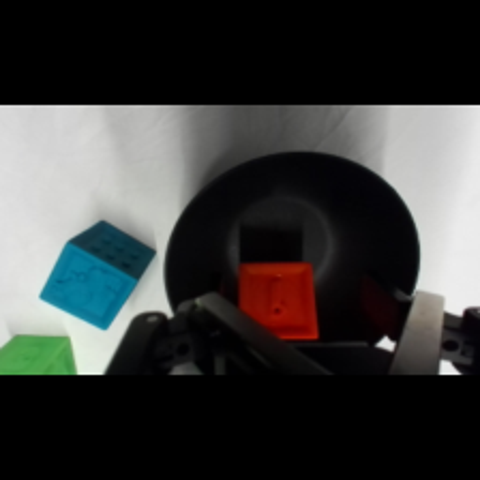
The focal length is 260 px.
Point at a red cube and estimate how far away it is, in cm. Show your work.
Position in the image: (277, 301)
Edge pixels: (238, 301), (313, 301)
Apparent size = 313 − 238 = 75 px
Actual size ≈ 5.4 cm
Depth = focal length × actual size ÷ apparent size = 260 × 5.4 ÷ 75 = 18.7 cm
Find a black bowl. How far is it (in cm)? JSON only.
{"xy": [365, 204], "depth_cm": 18.8}
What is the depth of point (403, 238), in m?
0.179
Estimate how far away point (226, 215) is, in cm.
21.7
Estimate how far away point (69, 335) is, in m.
0.266
